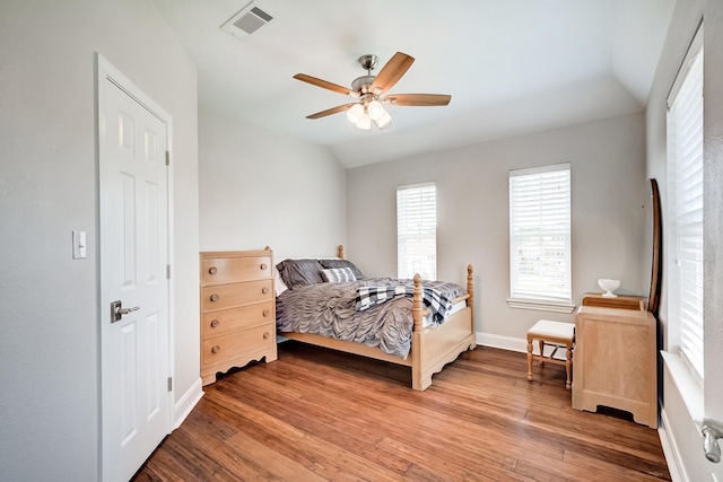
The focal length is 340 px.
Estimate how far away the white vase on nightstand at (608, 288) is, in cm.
304.3
